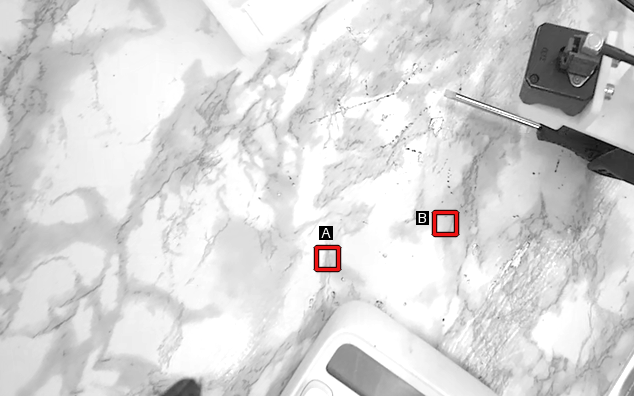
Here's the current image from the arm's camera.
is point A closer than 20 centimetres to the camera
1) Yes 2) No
2)
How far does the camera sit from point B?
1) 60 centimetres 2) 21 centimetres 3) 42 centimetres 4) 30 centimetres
4)
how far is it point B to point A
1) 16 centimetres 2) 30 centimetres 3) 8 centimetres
3)
